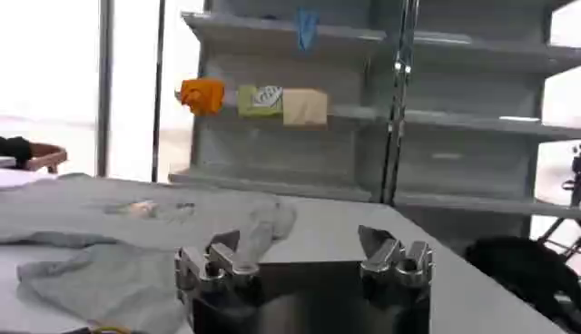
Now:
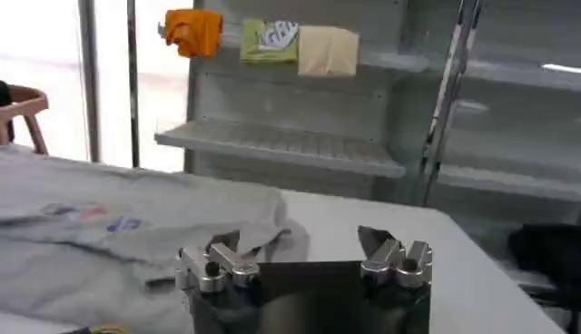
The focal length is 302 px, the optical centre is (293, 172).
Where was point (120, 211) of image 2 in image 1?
[178, 201]
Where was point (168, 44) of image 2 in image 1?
[182, 104]
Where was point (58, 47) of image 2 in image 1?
[78, 110]
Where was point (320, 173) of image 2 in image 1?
hidden
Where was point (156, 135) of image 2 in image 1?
[169, 175]
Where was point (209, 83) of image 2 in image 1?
[210, 134]
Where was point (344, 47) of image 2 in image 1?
[317, 103]
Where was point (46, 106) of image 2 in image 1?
[66, 158]
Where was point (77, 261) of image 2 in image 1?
[168, 215]
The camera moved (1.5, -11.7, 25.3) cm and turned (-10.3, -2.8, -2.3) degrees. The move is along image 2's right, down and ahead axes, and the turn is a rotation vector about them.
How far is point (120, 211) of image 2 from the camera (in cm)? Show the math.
Same point in image 1: (178, 201)
Lens distortion: small
Corrected for the turn = (178, 201) rotated by (10.3, 2.8, 2.3) degrees = (195, 142)
Shift in x = 195 − 120 = 75 px
Pixels from centre = 195 − 293 = -98 px
Depth = (focal length × move right − pixels from centre × move ahead) ÷ shift = (302 × 1.5 − (-98) × 25.3) ÷ 75 = (453 − (-2479.4)) ÷ 75 = 2932.4 ÷ 75 = 39.1 cm
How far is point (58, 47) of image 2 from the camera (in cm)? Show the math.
Same point in image 1: (78, 110)
Lens distortion: small
Corrected for the turn = (78, 110) rotated by (10.3, 2.8, 2.3) degrees = (92, 45)
Shift in x = 92 − 58 = 34 px
Pixels from centre = 92 − 293 = -201 px
Depth = (focal length × move right − pixels from centre × move ahead) ÷ shift = (302 × 1.5 − (-201) × 25.3) ÷ 34 = (453 − (-5085.3)) ÷ 34 = 5538.3 ÷ 34 = 162.9 cm
